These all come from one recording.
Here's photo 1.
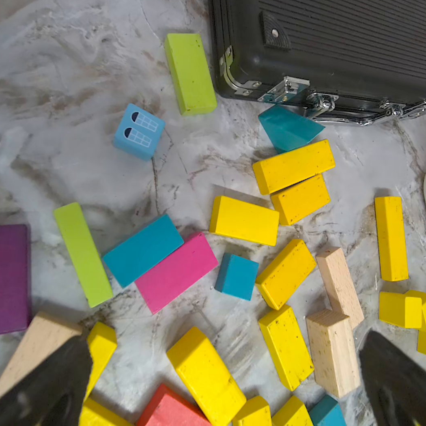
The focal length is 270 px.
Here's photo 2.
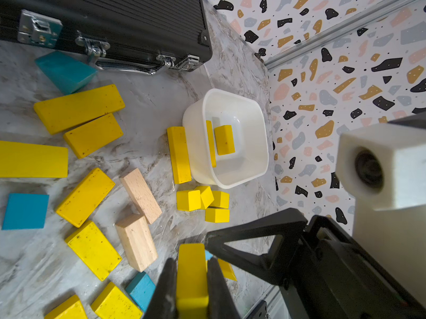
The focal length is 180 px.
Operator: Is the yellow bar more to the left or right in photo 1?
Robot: Right
